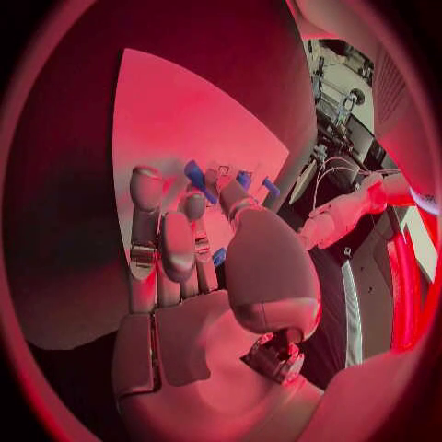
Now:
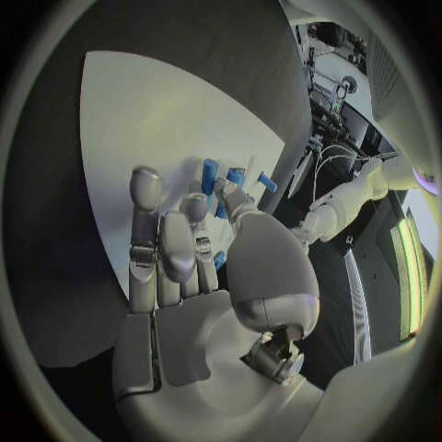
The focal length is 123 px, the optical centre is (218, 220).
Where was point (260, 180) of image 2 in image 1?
[264, 183]
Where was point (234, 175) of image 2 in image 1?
[242, 178]
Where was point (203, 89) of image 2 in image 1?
[222, 98]
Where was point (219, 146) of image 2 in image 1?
[230, 150]
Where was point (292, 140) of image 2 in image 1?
[296, 148]
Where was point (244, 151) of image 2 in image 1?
[252, 156]
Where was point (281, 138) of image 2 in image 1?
[286, 146]
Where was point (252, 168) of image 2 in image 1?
[258, 173]
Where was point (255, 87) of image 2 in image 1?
[266, 98]
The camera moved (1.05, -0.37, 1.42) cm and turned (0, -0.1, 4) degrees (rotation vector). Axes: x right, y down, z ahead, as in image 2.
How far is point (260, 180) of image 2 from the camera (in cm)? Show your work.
In image 1: (264, 183)
Lens distortion: too large to triangulate
Depth by eye ≈ 25.6 cm
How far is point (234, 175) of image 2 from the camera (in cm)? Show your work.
In image 1: (242, 178)
Lens distortion: too large to triangulate
Depth by eye ≈ 15.3 cm
